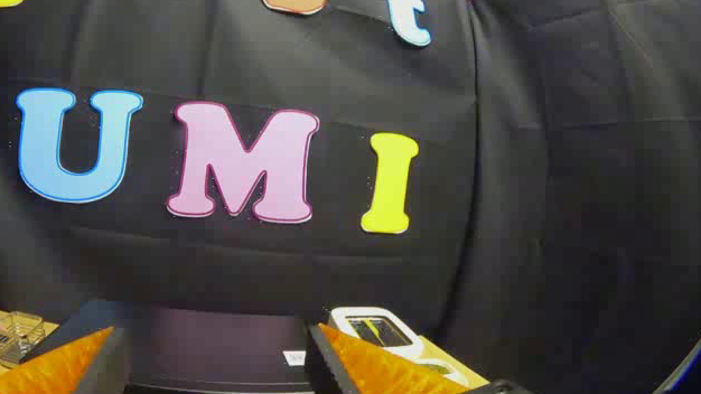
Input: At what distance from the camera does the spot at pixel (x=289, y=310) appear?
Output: Around 893 millimetres.
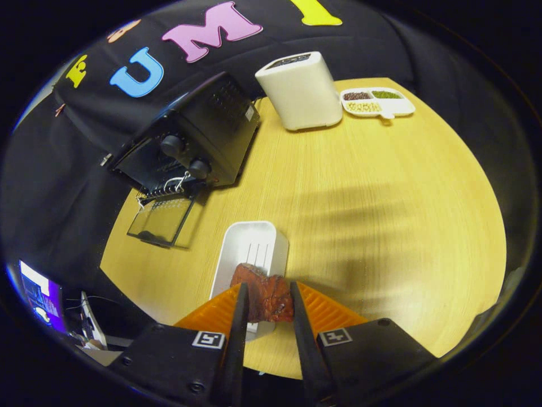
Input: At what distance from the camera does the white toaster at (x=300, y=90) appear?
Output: Around 262 millimetres.
